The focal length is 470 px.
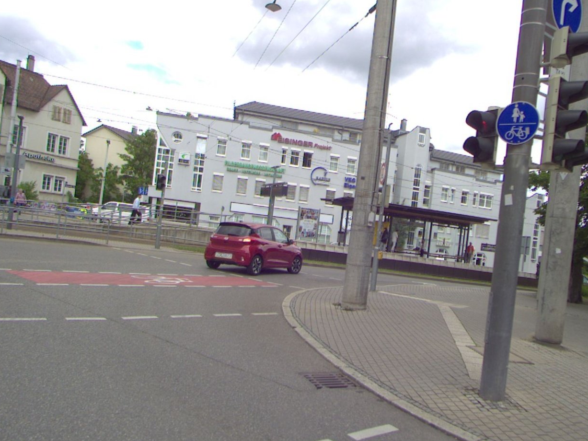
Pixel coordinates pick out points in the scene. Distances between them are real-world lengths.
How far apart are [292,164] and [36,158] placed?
24655mm

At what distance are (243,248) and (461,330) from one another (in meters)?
7.02

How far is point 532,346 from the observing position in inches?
272

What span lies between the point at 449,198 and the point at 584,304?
34.7 meters

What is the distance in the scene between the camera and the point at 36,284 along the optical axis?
844 cm

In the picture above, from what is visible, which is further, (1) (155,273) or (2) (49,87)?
(2) (49,87)

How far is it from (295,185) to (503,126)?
136 ft

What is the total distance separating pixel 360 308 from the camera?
9063 millimetres

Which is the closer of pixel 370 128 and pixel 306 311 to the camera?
pixel 306 311

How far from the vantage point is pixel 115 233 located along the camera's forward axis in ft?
78.6

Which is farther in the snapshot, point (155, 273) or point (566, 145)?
point (155, 273)

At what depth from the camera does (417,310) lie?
32.2 ft

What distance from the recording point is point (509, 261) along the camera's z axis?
2146 inches

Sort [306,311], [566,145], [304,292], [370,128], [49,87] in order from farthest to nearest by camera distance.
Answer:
[49,87] > [304,292] > [370,128] > [306,311] > [566,145]

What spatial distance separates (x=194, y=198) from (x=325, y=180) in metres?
12.6

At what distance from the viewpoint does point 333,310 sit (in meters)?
8.84

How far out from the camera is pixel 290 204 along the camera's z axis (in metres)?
45.8

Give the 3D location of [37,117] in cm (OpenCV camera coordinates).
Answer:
(-2431, -942, 4705)

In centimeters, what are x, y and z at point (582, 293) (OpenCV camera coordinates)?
(1404, 339, 2199)

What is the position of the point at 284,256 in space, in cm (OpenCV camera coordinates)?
(-29, 110, 1512)

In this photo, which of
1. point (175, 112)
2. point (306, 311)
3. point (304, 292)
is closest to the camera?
point (306, 311)

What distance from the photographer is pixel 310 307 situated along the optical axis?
8938 mm

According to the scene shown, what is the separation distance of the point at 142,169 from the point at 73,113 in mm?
10423
